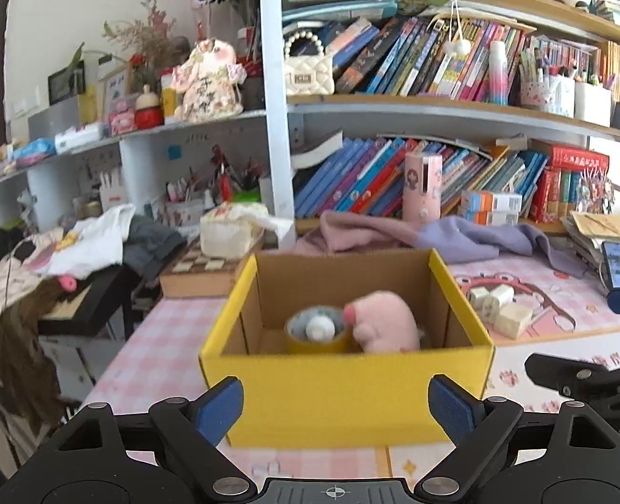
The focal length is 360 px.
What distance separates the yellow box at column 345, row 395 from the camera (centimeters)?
I'd say 27.2 cm.
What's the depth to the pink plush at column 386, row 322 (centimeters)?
It's roughly 38.7 cm from the lens.
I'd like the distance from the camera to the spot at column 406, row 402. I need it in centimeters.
The camera is 27.3 cm from the spot at column 406, row 402.
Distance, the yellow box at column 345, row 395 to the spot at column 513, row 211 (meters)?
Roughly 0.698 m.
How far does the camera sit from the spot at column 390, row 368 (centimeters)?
The spot at column 390, row 368 sits about 25.9 cm away.
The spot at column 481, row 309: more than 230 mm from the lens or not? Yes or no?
yes
